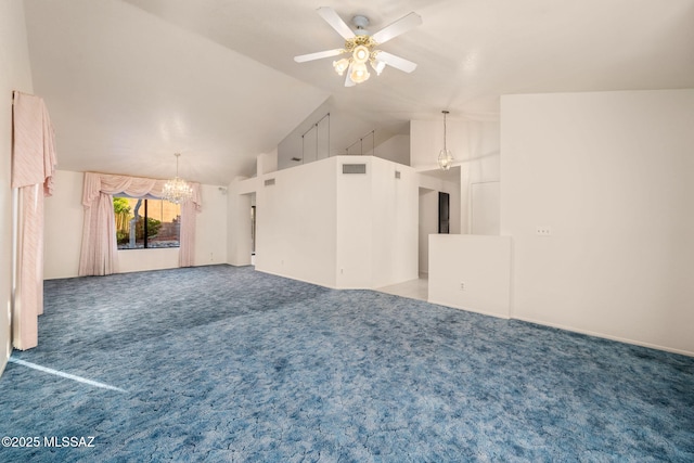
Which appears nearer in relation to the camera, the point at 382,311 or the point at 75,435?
the point at 75,435

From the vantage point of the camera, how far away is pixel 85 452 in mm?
1584

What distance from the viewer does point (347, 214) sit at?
227 inches

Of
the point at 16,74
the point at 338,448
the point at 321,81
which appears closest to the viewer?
the point at 338,448

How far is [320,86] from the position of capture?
5.16 m

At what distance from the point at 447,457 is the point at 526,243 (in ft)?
10.3

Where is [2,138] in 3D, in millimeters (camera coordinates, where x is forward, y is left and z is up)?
(2232, 2689, 728)

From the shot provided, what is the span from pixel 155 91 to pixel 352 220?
4127mm

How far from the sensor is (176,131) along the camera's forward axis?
6137 mm

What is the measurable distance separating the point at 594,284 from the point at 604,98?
2222 millimetres

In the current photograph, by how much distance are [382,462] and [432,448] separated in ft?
1.04

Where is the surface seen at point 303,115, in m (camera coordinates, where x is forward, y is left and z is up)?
(6.65, 1.02, 2.70)

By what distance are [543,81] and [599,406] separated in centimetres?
343

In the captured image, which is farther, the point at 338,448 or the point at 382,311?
the point at 382,311

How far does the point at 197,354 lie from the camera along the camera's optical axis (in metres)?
2.82

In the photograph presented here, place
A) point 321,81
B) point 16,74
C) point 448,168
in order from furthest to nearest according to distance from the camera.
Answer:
1. point 448,168
2. point 321,81
3. point 16,74

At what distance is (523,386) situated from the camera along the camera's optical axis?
2.29 meters

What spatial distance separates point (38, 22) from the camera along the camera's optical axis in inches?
136

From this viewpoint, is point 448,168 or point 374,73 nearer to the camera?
point 374,73

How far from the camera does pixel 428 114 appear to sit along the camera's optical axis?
5.88 meters

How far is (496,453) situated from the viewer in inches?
63.6

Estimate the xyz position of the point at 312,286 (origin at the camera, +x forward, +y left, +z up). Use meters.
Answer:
(5.94, 0.71, -1.15)

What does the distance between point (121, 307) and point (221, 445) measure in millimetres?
3898
